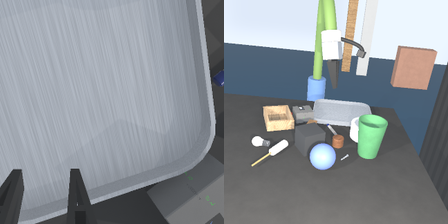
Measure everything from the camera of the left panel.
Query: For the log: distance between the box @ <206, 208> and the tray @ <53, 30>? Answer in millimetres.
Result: about 166mm
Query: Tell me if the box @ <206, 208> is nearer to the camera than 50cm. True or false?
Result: true
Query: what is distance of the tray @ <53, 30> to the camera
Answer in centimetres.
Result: about 20.5cm
